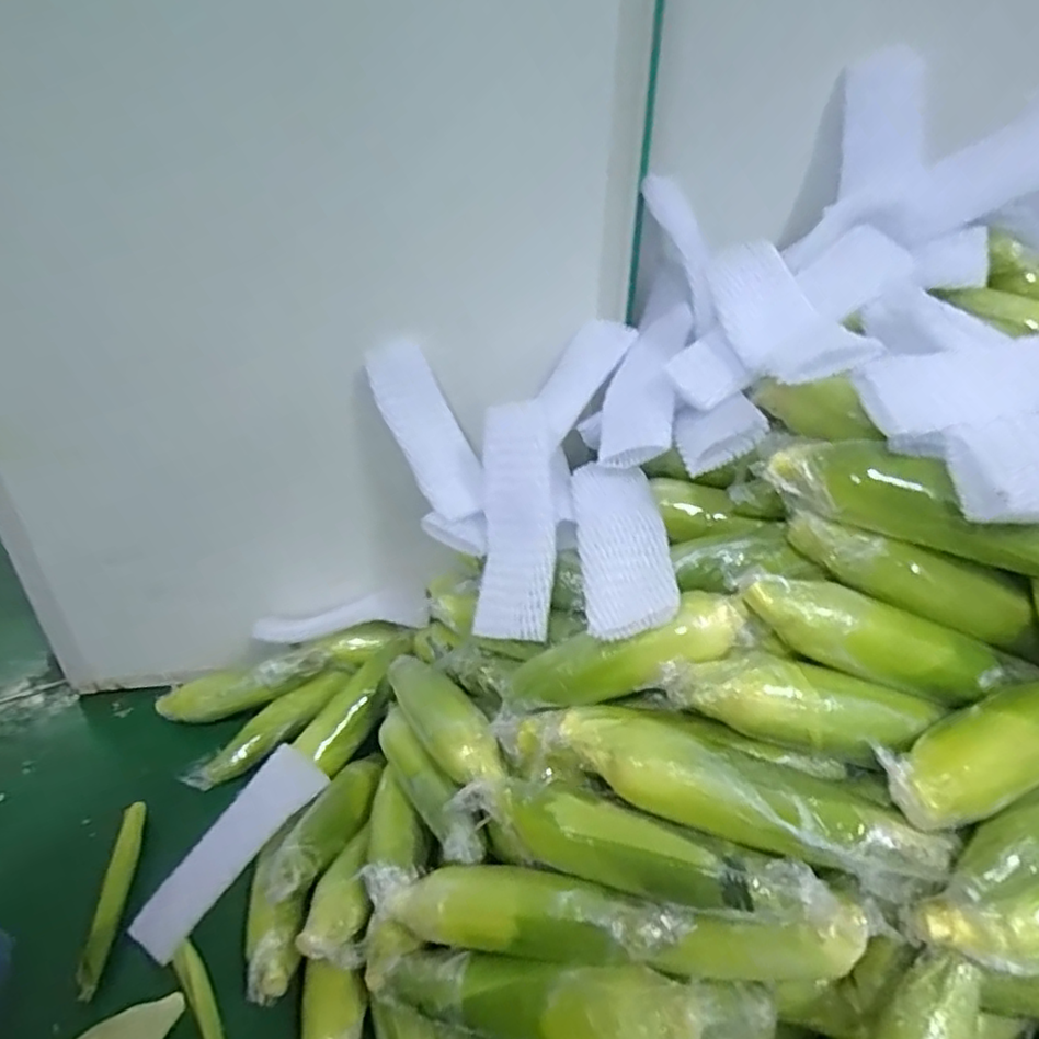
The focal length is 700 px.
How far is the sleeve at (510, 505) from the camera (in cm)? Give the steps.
Opposite edges: (527, 400), (515, 640)
True size ~ 21.7 cm
Apparent size = sqrt((527 - 515)**2 + (640 - 400)**2) = 240 px
Distance = focal length * true size / apparent size = 700 * 21.7 / 240 = 63.3 cm
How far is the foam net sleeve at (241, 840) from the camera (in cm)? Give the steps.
Opposite edges: (308, 759), (141, 947)
True size ~ 25.6 cm
Apparent size = sqrt((308 - 141)**2 + (947 - 759)**2) = 251 px
Distance = focal length * true size / apparent size = 700 * 25.6 / 251 = 71.4 cm
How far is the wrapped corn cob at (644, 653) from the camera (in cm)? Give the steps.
Opposite edges: (510, 700), (746, 610)
True size ~ 20.0 cm
Apparent size = sqrt((746 - 510)**2 + (700 - 610)**2) = 253 px
Distance = focal length * true size / apparent size = 700 * 20.0 / 253 = 55.3 cm
